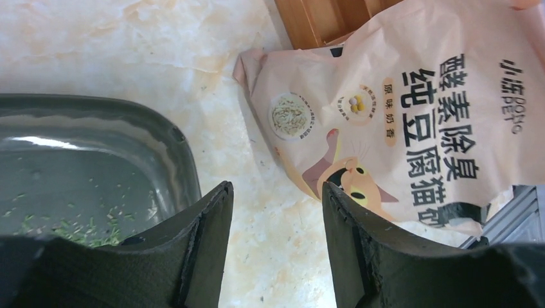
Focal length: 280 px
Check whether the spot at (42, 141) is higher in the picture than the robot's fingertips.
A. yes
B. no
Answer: A
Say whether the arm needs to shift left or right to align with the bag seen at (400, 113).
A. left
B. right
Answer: B
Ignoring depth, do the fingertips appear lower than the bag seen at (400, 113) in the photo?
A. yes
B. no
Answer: A
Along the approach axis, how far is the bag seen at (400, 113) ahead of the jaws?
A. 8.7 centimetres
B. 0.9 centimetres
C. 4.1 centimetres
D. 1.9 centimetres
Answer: A
